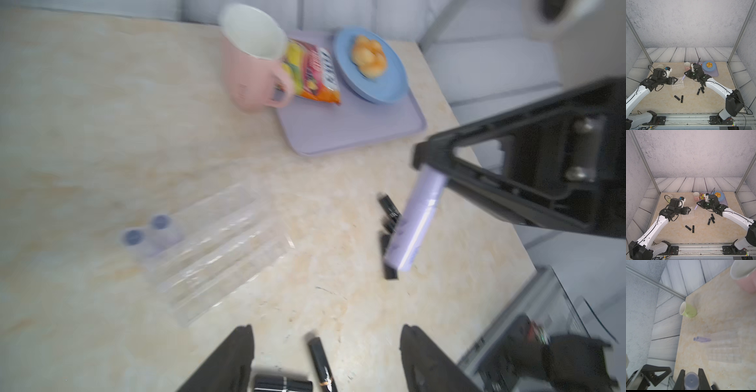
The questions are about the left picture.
Query: What forward advance puts the fingertips level with the lilac lipstick at x=415, y=221?
Options: 3.5 centimeters | 1.7 centimeters | 0.8 centimeters
Result: 3.5 centimeters
Query: Along the approach direction, how far must the gripper still advance to reach the organizer at x=220, y=251?
Options: 27.7 centimeters | 17.1 centimeters
Result: 17.1 centimeters
Query: alignment move for the lilac lipstick at x=415, y=221?
Options: 4.8 centimeters right, 3.2 centimeters up | 4.8 centimeters right, 3.2 centimeters down | 4.8 centimeters left, 3.2 centimeters down | 4.8 centimeters left, 3.2 centimeters up
Result: 4.8 centimeters right, 3.2 centimeters up
Query: By how much, and which way, is the organizer at x=220, y=251 off to the side of the gripper?
Options: 13.2 centimeters left | 13.2 centimeters right
Result: 13.2 centimeters left
